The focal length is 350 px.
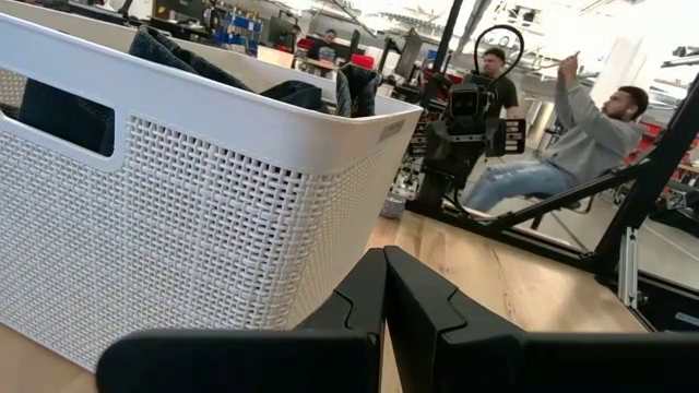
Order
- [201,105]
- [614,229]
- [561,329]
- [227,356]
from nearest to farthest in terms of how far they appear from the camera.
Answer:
1. [227,356]
2. [201,105]
3. [561,329]
4. [614,229]

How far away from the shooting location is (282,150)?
5.83 inches

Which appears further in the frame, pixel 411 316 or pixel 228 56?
pixel 228 56

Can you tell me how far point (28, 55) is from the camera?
0.164 meters

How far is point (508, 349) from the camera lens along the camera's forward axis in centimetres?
3.8

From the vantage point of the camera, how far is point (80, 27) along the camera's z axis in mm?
319

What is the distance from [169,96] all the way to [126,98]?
2.5 cm

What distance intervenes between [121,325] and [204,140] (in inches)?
5.50

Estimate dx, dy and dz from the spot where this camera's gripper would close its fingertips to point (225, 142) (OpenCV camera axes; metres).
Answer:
(-0.065, -0.044, 0.044)

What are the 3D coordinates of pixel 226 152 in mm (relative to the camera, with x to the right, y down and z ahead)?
(-56, -21, 158)

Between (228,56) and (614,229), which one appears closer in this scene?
(228,56)

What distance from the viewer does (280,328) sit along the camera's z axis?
0.633 ft

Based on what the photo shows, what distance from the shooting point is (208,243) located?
175 mm

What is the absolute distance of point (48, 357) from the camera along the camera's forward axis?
241 mm

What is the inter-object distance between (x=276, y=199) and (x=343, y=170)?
0.118 feet

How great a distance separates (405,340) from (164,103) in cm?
14.1

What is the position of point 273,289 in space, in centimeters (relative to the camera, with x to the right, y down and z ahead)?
(-4.0, 4.5, 17.7)

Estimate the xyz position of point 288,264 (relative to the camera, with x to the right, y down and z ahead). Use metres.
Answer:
(-0.031, 0.032, 0.173)

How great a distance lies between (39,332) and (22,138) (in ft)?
0.459

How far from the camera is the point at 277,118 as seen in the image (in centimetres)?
14.3

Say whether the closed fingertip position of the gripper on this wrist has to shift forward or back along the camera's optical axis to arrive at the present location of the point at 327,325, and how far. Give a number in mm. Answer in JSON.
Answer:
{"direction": "back", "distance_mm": 49}

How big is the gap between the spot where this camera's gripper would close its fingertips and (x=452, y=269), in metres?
0.470

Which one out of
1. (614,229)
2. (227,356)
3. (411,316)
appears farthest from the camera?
(614,229)

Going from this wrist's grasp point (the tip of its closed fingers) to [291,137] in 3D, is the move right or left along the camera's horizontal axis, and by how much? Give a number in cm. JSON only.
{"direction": "left", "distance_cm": 3.5}

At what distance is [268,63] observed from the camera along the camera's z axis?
478 mm

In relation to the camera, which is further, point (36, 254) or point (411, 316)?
point (36, 254)

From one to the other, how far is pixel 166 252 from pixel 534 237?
29.62 inches
